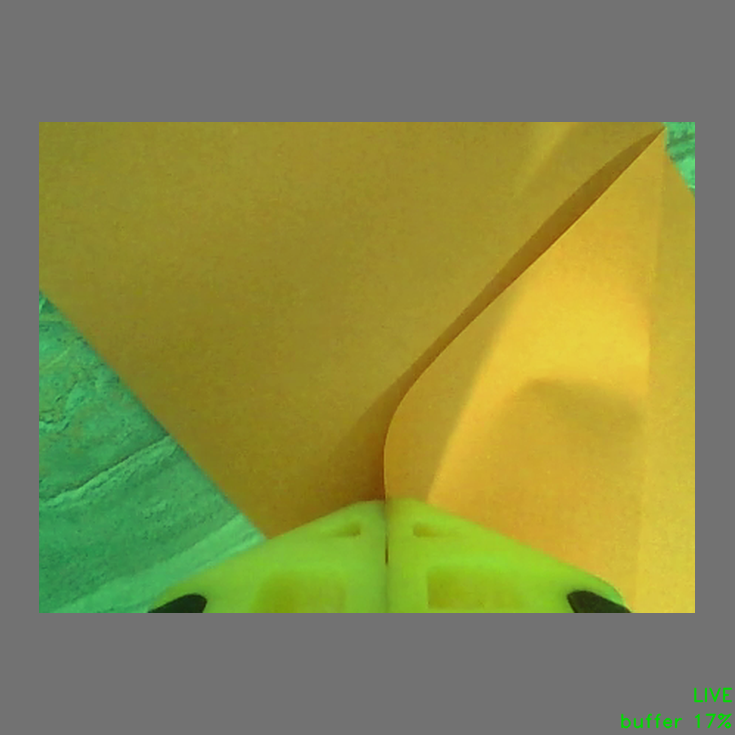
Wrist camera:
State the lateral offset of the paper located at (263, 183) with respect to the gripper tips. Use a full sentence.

The left/right gap between the gripper fingers and the paper located at (263, 183) measures 1.8 centimeters to the left.

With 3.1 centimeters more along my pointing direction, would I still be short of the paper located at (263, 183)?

no

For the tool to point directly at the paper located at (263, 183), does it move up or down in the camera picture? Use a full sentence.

For the fingers to point right at the paper located at (263, 183), the wrist-cam view says move up.

